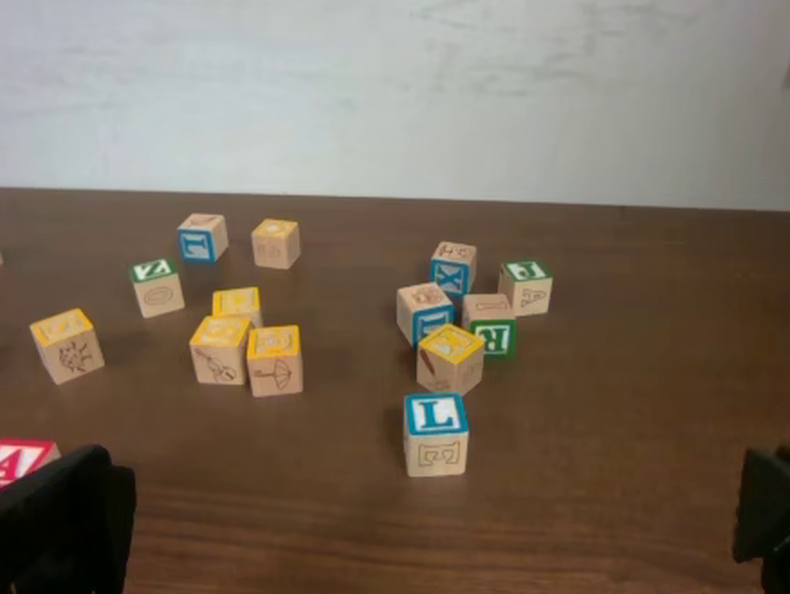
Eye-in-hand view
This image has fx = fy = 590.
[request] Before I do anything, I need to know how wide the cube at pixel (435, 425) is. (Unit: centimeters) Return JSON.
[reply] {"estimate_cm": 3.2}
